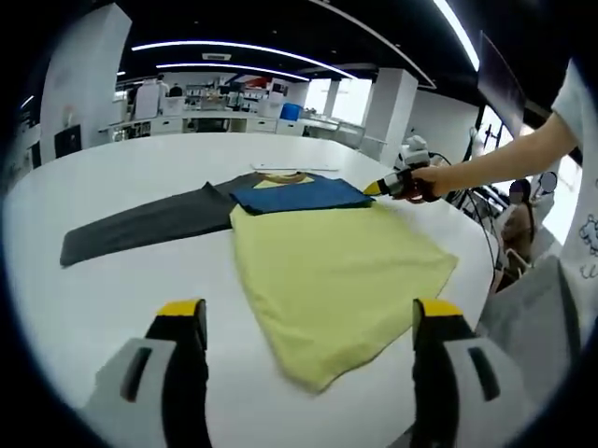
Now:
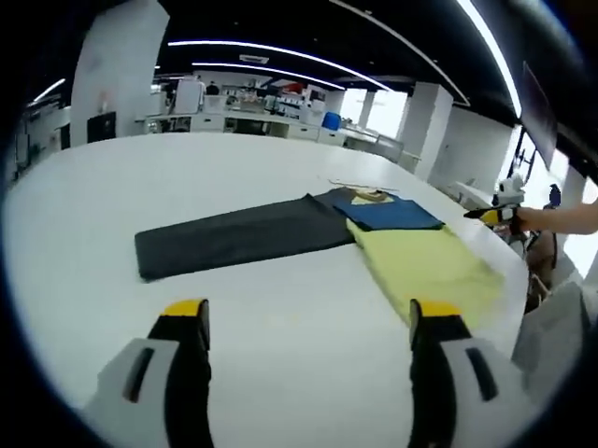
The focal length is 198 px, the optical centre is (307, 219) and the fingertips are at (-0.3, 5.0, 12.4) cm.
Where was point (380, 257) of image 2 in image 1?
[252, 242]
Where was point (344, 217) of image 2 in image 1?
[235, 202]
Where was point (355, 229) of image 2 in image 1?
[239, 213]
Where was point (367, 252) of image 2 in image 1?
[237, 237]
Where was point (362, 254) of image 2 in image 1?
[234, 239]
